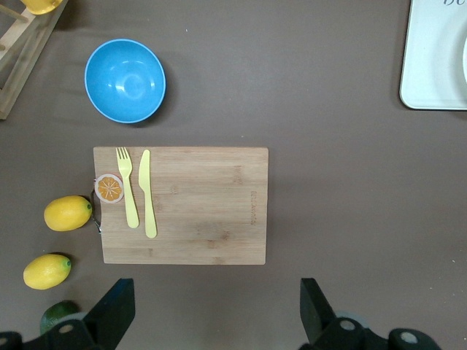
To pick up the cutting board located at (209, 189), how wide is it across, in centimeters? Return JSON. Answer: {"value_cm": 32.3}
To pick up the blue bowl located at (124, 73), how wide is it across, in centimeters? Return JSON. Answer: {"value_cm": 13.1}
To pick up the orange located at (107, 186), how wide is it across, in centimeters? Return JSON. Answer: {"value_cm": 5.4}
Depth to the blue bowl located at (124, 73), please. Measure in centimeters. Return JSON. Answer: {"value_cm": 50.1}
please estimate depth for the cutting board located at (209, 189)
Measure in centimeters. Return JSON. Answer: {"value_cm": 54.3}
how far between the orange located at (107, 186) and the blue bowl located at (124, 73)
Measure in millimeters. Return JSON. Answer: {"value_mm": 211}
